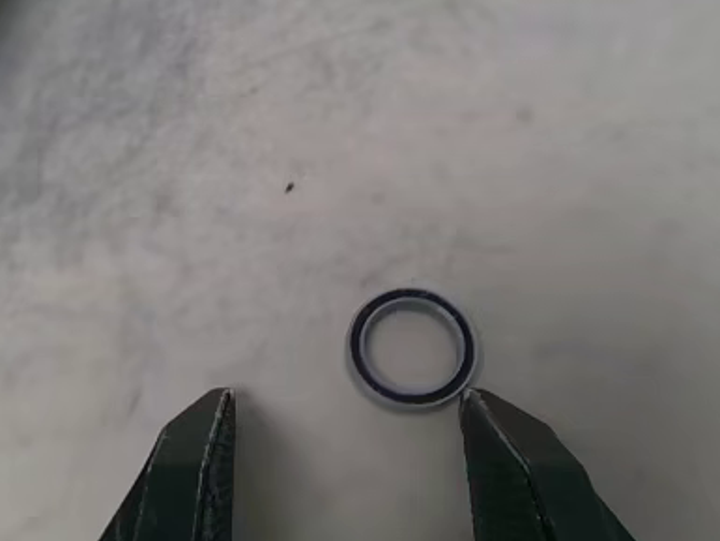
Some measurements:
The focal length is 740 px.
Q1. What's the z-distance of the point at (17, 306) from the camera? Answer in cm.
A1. About 11.4 centimeters.

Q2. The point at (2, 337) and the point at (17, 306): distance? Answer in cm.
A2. About 0.6 centimeters.

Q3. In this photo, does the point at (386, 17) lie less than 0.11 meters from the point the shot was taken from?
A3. No.

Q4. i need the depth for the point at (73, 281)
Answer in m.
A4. About 0.117 meters.

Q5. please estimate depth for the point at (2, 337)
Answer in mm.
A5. About 112 millimeters.

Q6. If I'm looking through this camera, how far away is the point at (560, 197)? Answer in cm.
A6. About 13.3 centimeters.

